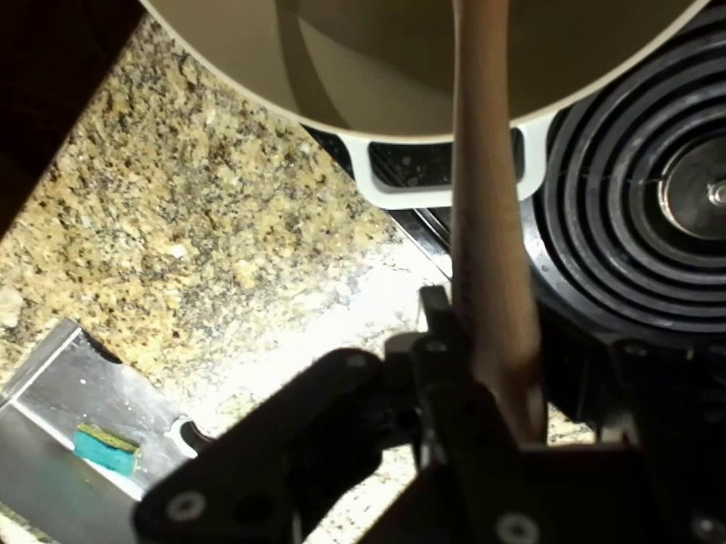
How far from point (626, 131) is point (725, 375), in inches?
8.5 inches
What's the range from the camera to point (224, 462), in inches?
3.6 inches
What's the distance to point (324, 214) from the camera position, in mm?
451 millimeters
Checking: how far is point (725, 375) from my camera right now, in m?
0.114 meters
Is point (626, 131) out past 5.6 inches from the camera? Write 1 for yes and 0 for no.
1
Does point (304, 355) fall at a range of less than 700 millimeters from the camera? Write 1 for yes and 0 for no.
1
